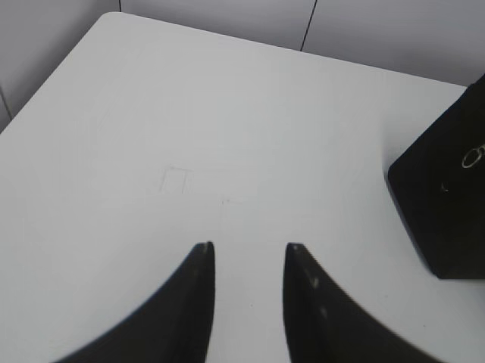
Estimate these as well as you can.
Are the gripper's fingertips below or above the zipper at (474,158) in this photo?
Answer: Below
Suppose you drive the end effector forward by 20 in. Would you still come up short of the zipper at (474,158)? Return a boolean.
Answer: False
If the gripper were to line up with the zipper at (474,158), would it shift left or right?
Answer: right
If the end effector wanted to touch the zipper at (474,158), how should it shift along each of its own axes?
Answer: Right 7.9 in; down 1.4 in; forward 8.6 in
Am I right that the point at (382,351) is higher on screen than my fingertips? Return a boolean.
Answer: False
